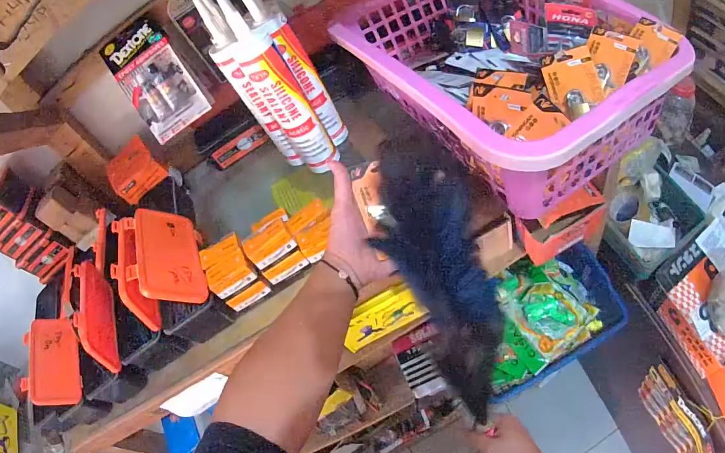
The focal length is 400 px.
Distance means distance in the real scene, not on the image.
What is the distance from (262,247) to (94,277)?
0.250 metres

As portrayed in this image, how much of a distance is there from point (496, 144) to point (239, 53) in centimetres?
29.5

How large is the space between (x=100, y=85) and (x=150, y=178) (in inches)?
8.00

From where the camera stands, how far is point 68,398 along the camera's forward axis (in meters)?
0.401

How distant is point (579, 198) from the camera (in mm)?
568

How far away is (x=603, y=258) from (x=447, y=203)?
0.569m

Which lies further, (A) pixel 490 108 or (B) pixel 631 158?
(B) pixel 631 158

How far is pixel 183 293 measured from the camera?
0.397m

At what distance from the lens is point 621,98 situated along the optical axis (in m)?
0.284

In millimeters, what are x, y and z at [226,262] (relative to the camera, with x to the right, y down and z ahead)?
(-155, 39, 440)

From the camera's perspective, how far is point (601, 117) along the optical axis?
0.286 meters

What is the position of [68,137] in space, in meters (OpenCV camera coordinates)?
(-0.503, -0.171, 0.546)

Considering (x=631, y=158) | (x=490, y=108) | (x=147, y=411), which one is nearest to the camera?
(x=490, y=108)

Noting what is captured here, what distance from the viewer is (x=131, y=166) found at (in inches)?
23.28

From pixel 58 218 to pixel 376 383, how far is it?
2.473 feet

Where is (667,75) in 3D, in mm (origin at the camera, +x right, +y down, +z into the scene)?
(299, -159, 289)

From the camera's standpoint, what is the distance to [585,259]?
791mm

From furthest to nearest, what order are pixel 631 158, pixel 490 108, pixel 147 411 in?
pixel 631 158 → pixel 147 411 → pixel 490 108

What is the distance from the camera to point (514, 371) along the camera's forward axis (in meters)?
0.690

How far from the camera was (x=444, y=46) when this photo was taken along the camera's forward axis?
0.595 meters

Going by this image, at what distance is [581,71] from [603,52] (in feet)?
0.134
